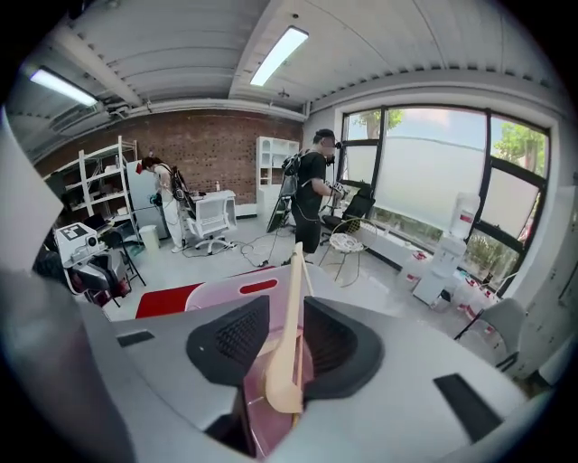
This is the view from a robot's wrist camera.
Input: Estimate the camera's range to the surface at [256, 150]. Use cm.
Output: 302.5 cm from the camera.
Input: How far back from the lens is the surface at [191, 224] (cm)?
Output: The camera is 182.4 cm from the surface at [191, 224].
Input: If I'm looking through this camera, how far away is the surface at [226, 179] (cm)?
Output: It's about 296.5 cm away.
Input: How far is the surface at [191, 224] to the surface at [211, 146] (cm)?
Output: Approximately 189.5 cm.
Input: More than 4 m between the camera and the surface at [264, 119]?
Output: No.
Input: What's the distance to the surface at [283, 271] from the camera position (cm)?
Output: Roughly 26.9 cm.
